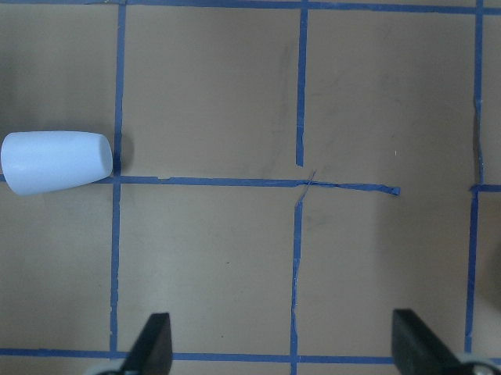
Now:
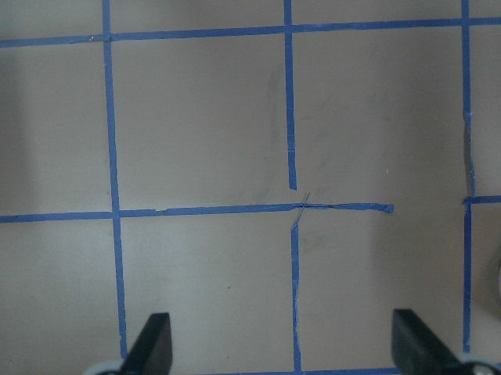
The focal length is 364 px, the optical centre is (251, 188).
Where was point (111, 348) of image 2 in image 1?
[100, 319]
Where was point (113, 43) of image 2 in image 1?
[128, 7]
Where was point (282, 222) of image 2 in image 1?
[287, 198]
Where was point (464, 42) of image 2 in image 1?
[477, 30]
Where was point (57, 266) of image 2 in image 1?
[51, 229]
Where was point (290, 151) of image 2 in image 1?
[299, 126]
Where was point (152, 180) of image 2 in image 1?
[156, 146]
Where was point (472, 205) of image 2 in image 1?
[479, 193]
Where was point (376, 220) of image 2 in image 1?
[382, 202]
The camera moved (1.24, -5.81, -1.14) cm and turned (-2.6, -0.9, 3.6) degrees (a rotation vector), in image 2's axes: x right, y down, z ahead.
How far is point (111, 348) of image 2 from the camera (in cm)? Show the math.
Match in image 1: (100, 319)
Lens distortion: small
With the camera's turn undone = (100, 319) rotated by (2.6, 0.9, -3.6) degrees = (117, 309)
Parallax in y = 309 − 348 = -39 px
Pixels from centre = 309 − 188 = 121 px
Depth = (focal length × move down − pixels from centre × move ahead) ÷ parallax = (364 × (-5.81) − 121 × (-1.14)) ÷ (-39) = (-2114.84 − (-137.94)) ÷ (-39) = -1976.9 ÷ (-39) = 50.7 cm
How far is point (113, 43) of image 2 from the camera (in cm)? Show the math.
Match in image 1: (128, 7)
Lens distortion: small
With the camera's turn undone = (128, 7) rotated by (2.6, 0.9, -3.6) degrees = (120, -5)
Parallax in y = -5 − 43 = -48 px
Pixels from centre = -5 − 188 = -193 px
Depth = (focal length × move down − pixels from centre × move ahead) ÷ parallax = (364 × (-5.81) − (-193) × (-1.14)) ÷ (-48) = (-2114.84 − 220.02) ÷ (-48) = -2334.86 ÷ (-48) = 48.6 cm
